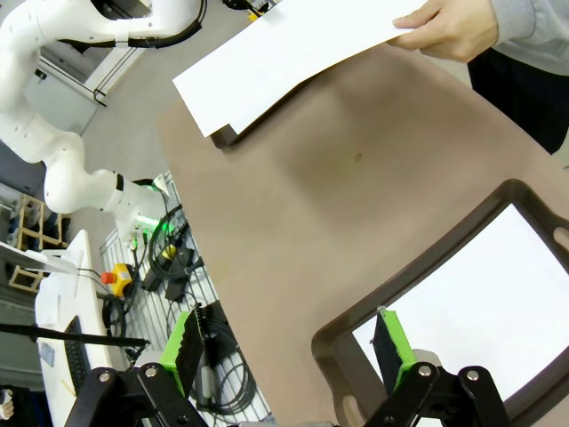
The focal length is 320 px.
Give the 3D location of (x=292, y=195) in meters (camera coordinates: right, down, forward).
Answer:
(0.012, -0.048, 0.573)

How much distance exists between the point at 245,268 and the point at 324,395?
261 mm

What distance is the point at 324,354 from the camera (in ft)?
1.422

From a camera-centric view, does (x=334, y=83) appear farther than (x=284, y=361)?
Yes

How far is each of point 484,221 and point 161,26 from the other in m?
0.618

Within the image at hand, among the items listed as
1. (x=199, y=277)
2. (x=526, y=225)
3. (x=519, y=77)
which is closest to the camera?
(x=526, y=225)

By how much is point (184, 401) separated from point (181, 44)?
139.81 inches

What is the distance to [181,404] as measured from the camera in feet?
0.258

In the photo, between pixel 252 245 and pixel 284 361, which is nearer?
pixel 284 361

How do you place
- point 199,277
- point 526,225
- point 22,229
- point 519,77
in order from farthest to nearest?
point 22,229, point 199,277, point 519,77, point 526,225

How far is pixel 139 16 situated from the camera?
297.2 centimetres

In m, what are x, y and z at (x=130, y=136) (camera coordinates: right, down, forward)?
(-1.473, -0.806, 2.712)

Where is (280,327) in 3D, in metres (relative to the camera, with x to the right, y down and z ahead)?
(-0.010, 0.172, 0.503)

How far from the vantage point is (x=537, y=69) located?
16.68 inches

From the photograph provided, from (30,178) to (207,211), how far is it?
11.738 feet

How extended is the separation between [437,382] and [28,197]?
12.277 ft

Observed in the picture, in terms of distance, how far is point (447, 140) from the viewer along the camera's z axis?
459 millimetres

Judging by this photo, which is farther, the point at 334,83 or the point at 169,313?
the point at 169,313

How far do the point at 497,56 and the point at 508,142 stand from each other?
0.249 meters

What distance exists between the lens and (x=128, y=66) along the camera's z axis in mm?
3427

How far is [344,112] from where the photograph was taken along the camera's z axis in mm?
575

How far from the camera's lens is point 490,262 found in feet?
1.219

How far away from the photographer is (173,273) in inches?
31.76
